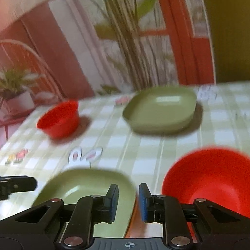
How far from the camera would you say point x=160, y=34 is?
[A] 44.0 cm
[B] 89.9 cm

A

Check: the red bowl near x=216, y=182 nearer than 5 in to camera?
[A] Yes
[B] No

B

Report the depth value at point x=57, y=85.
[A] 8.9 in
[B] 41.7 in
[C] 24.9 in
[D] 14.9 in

C

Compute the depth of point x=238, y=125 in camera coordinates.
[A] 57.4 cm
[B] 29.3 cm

B

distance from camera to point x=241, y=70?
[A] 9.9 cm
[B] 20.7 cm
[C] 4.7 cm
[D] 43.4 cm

D

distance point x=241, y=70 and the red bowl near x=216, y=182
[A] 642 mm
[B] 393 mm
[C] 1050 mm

B

